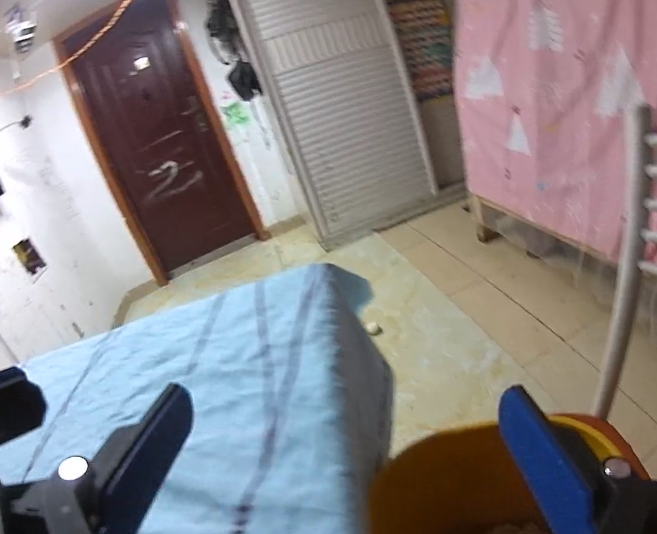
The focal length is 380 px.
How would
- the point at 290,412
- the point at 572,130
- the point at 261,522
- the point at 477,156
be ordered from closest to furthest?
the point at 261,522 → the point at 290,412 → the point at 572,130 → the point at 477,156

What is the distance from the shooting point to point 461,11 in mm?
1239

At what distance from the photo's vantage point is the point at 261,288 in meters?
0.36

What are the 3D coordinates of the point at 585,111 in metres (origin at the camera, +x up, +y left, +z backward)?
(0.499, -0.786, -0.892)

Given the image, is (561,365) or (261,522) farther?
(561,365)

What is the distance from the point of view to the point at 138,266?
8.382 feet

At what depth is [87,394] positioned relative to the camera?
297 millimetres

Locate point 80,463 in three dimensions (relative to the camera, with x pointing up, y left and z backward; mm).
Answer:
(-44, 58, -64)

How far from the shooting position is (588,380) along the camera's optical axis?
2.904 ft

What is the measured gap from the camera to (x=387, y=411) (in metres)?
0.35

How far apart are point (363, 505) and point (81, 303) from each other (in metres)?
2.32

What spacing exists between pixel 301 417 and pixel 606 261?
116.1 centimetres

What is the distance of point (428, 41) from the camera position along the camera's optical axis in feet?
6.11

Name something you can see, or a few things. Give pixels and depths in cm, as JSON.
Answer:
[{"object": "yellow bin", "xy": [399, 513], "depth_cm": 28.7}]

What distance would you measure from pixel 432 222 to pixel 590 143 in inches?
46.73

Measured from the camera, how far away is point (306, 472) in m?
0.17

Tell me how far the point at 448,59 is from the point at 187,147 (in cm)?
177.4

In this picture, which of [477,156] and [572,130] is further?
[477,156]
